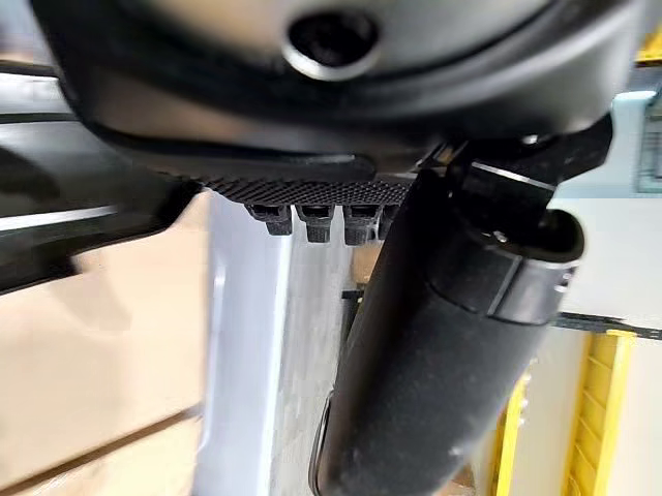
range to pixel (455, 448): 3.3 inches
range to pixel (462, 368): 2.8 inches
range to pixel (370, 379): 3.3 inches
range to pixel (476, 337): 2.7 inches
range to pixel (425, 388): 3.0 inches
